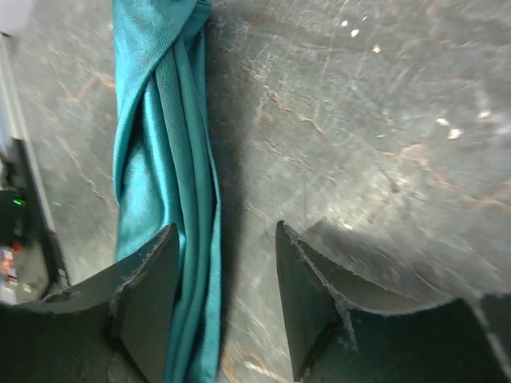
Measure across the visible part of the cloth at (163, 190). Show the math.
Physical span ≈ 5.9 cm
Edges: (115, 191), (218, 190)
Span in the image = √((218 − 115)² + (191 − 190)²) = 103 px
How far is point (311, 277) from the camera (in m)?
0.09
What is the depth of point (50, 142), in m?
0.36
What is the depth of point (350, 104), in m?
0.15
